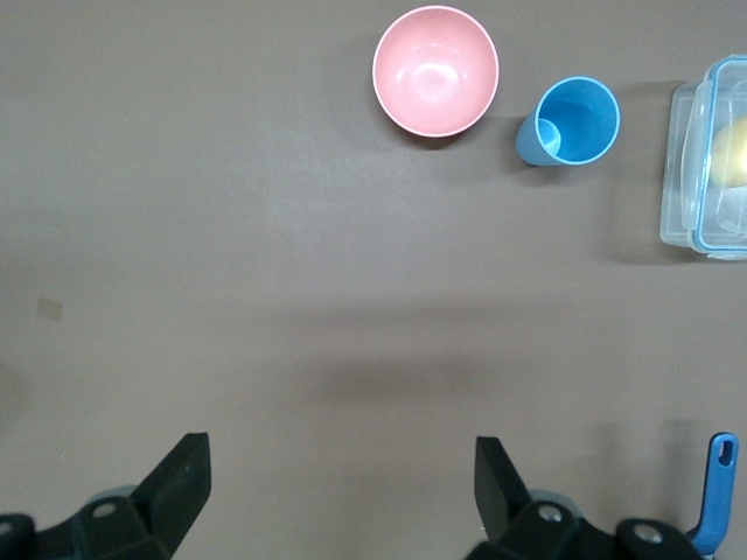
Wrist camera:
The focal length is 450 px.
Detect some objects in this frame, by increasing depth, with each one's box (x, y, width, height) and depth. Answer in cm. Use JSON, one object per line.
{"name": "blue cup", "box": [516, 76, 104, 90], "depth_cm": 50.0}
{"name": "clear plastic container", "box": [659, 55, 88, 205], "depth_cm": 51.0}
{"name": "pink bowl", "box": [372, 6, 126, 130], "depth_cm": 51.8}

